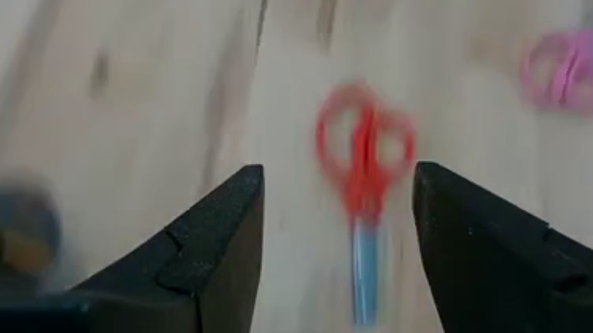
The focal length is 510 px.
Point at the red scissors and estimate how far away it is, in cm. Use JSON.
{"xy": [361, 177], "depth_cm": 27.6}
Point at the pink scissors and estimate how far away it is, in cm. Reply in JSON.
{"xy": [565, 65], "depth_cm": 33.1}
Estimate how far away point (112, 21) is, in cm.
29.8
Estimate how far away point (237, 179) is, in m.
0.096
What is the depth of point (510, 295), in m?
0.068
